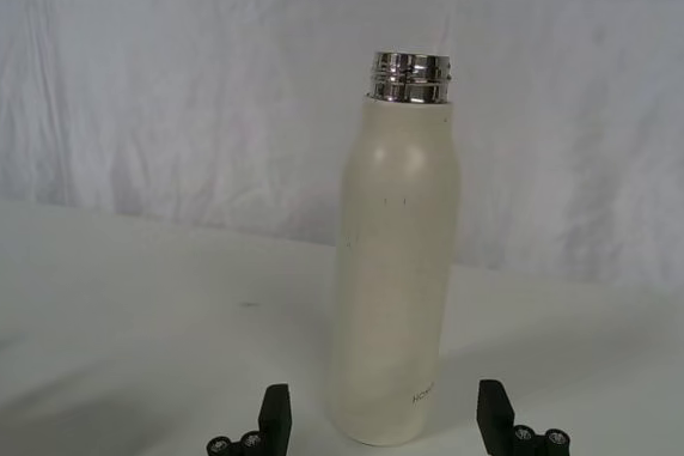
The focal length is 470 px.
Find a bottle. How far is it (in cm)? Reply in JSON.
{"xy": [401, 186], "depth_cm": 23.6}
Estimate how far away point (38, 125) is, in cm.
68.6
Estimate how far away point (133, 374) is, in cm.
34.6
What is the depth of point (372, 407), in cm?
28.7
